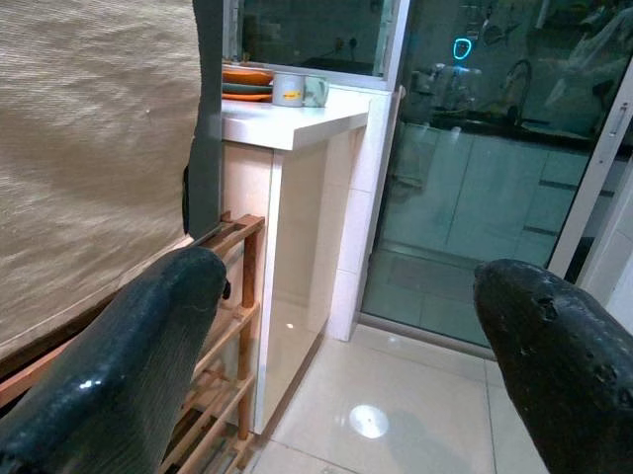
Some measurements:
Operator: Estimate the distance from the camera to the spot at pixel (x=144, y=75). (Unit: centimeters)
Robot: About 36.2 cm
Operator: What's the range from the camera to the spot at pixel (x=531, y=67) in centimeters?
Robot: About 104.7 cm
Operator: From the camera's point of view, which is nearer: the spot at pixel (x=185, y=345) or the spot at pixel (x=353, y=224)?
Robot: The spot at pixel (x=185, y=345)
